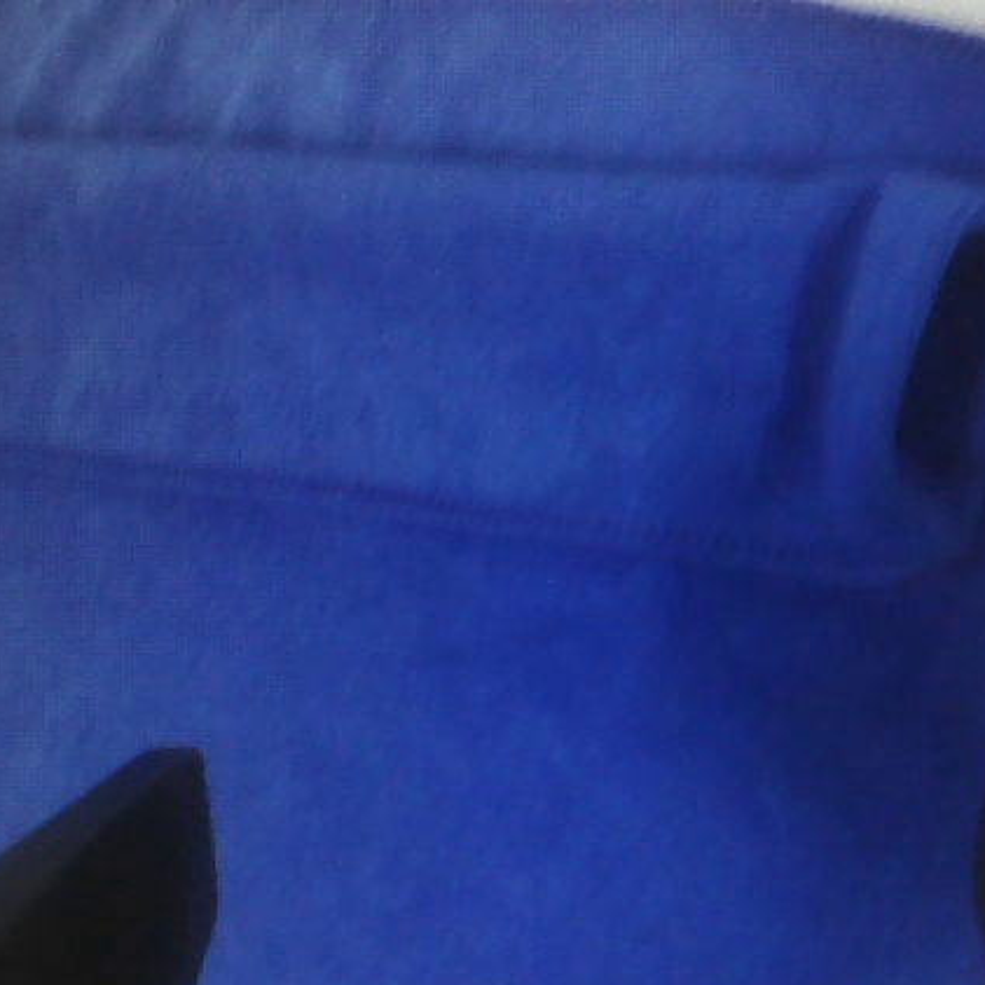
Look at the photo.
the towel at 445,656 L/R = left
